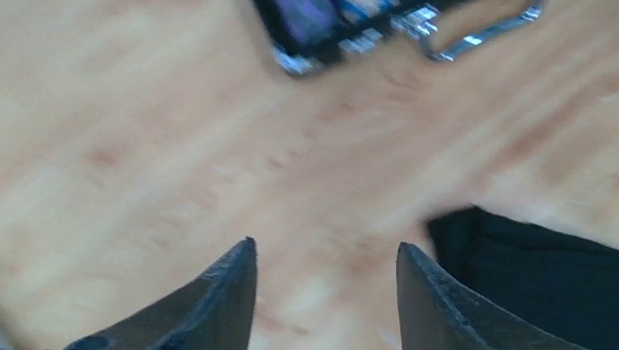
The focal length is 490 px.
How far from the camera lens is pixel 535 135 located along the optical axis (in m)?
0.359

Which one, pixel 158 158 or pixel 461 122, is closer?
pixel 461 122

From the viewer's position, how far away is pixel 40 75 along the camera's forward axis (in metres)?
0.419

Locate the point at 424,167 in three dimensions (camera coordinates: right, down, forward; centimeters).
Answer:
(8.7, -0.5, 36.5)

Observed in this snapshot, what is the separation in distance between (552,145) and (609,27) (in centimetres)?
10.5

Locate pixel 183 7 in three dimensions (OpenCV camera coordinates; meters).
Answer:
(-0.105, -0.140, 0.415)

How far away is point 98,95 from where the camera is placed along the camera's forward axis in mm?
409

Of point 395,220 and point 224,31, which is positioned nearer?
point 395,220

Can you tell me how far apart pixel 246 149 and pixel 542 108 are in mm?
229

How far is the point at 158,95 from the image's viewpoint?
0.403 meters

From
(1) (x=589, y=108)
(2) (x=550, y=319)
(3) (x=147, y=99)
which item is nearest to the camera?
(2) (x=550, y=319)

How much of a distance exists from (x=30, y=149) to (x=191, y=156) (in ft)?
0.448

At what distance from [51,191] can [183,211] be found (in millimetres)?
113

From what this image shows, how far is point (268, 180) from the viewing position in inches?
14.89

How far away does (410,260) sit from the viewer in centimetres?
12.5

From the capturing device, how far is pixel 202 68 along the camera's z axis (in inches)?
15.85

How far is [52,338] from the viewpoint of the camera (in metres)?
0.375

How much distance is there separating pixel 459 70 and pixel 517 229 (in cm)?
13.0

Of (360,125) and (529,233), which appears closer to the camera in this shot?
(529,233)

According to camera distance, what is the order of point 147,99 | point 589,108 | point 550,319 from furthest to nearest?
point 147,99
point 589,108
point 550,319

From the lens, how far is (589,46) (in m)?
0.366

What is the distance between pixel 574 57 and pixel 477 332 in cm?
35.6

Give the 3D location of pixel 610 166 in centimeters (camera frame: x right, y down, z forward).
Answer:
(22.2, -0.6, 34.7)
